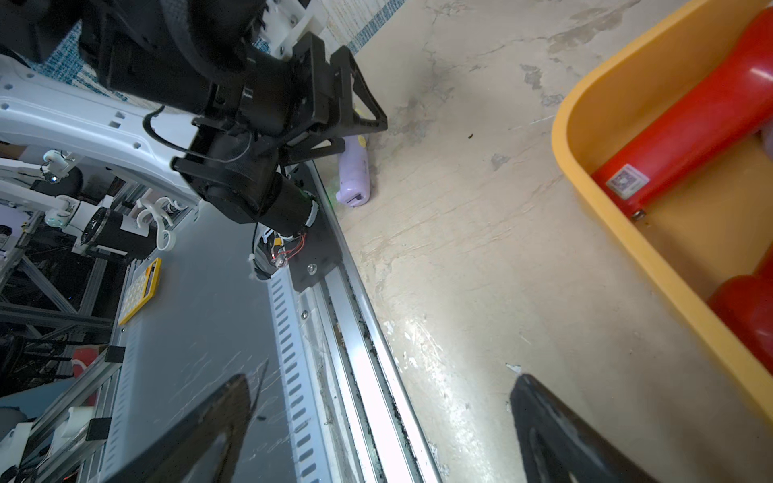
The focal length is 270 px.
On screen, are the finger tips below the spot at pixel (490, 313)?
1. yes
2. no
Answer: 1
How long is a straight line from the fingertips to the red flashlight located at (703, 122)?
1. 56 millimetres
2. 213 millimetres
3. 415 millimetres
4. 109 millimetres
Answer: 2
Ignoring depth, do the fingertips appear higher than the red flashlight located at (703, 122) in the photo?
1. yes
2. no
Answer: 2
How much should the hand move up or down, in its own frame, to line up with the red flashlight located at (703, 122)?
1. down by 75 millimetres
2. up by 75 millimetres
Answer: 2
